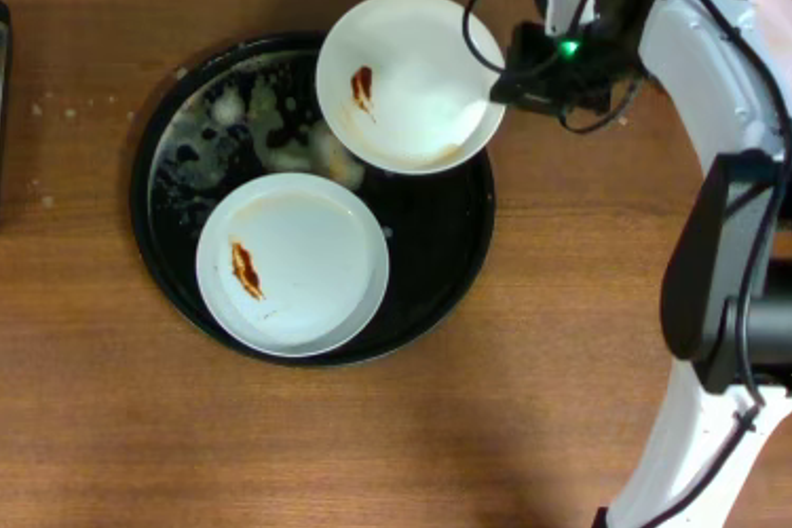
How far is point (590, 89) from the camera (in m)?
0.818
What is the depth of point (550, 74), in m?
0.831
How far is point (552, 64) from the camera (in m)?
0.826
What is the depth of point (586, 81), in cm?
80.7
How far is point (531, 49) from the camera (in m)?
0.835
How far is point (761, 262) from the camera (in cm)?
52.0
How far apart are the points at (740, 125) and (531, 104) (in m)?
0.305
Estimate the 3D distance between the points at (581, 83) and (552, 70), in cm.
2.8
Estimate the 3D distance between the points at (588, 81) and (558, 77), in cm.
2.7
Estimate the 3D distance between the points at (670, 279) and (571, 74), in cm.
27.5
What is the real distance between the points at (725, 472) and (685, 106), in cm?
23.2
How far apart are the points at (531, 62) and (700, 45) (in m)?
0.221
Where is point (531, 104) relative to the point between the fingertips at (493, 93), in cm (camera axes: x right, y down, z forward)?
1.4, 1.6, -8.4
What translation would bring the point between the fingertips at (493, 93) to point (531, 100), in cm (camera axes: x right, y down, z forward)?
1.1, 1.3, -9.4
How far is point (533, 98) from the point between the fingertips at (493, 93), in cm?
10.1
